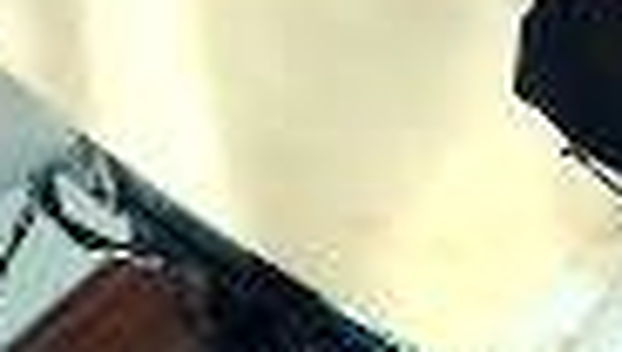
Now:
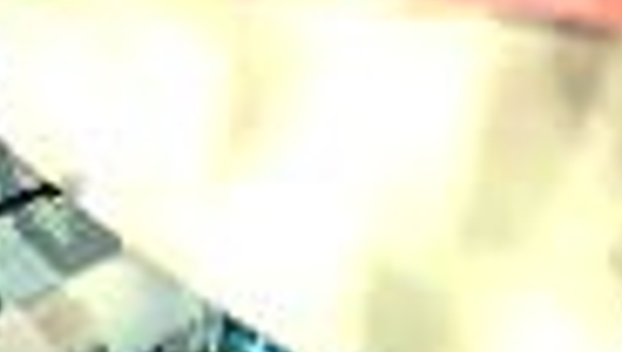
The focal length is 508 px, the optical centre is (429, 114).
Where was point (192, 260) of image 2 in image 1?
[12, 41]
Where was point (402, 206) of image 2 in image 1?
out of view
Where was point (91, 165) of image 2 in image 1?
out of view
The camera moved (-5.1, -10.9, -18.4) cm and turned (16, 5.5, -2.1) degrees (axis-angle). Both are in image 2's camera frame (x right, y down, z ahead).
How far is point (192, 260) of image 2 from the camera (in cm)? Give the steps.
In image 1: (12, 41)
Lens distortion: too large to triangulate
Depth: about 39.3 cm
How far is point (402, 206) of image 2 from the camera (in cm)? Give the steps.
In image 1: out of view, so can't triangulate
Depth: about 30.2 cm
